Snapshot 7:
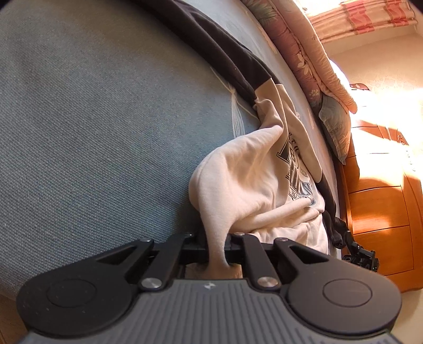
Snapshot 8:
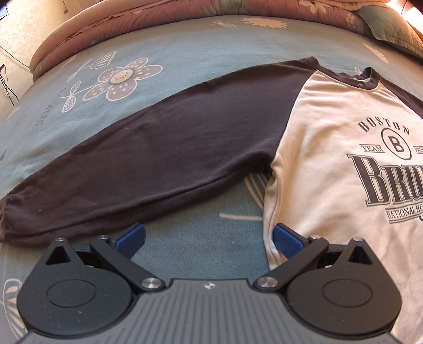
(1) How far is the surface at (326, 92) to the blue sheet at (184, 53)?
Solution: 29.0 cm
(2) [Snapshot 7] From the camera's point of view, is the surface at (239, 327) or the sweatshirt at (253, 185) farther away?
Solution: the sweatshirt at (253, 185)
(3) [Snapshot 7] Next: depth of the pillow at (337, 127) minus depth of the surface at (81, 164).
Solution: 81.2 cm
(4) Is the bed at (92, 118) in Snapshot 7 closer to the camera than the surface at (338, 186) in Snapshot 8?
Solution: yes
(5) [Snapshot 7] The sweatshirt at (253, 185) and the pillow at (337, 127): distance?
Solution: 102.2 cm
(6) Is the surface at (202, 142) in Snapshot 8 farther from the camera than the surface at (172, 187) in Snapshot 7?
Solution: yes
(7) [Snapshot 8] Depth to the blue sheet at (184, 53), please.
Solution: 35.6 cm
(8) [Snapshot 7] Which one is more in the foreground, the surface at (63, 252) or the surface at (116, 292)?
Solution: the surface at (116, 292)
